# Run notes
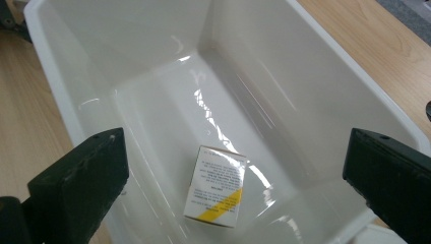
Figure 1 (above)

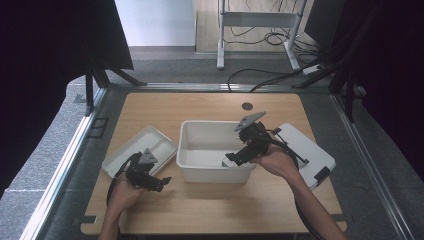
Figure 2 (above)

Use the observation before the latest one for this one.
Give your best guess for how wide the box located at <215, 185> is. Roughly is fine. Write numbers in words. Forty-five millimetres
